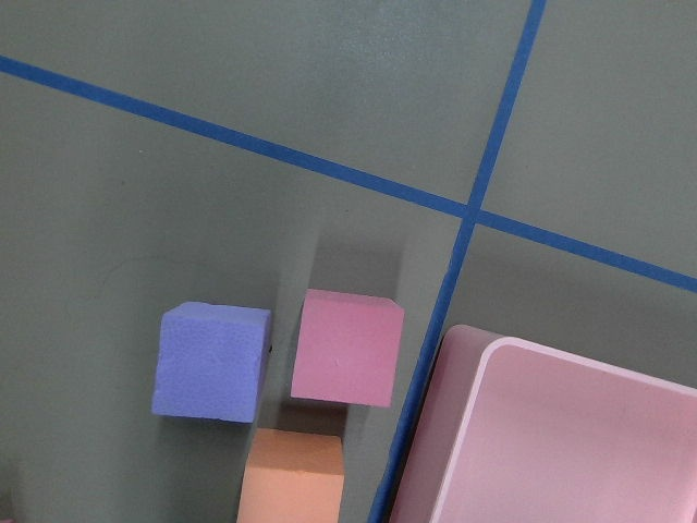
- Does the camera see the pink cube at (345, 345) from a shorter distance than the surface at (549, 72)?
1) No
2) Yes
- 2) Yes
- Does the camera see the purple cube at (212, 359) from a shorter distance than the pink tray at (566, 437)?
1) Yes
2) No
- 1) Yes
- Does the camera see the surface at (115, 161) from a shorter distance than the surface at (463, 405)?
1) Yes
2) No
- 2) No
